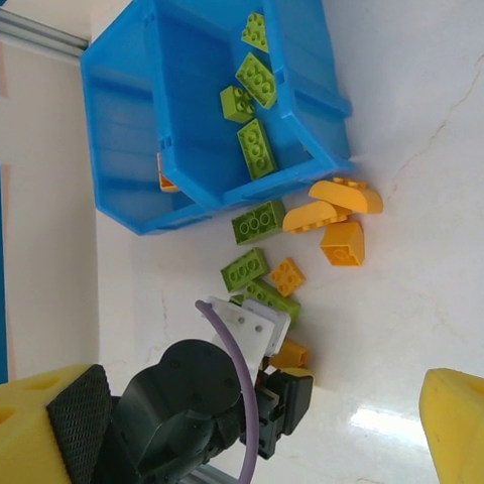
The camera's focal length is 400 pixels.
To get to the lime green brick @ (253, 140), must the translucent blue plastic tray @ (156, 71) move right or left in the picture?
right
farther from the fingertips — the lime-green brick @ (253, 35) or the lime green lego @ (257, 224)?
lime-green brick
To reach the lime green lego @ (257, 224), which vertical direction in the picture must the lime green brick @ (253, 140) travel?
down
In the image, is the translucent blue plastic tray @ (156, 71) down or up with respect to the lime green lego @ (257, 224)?
up
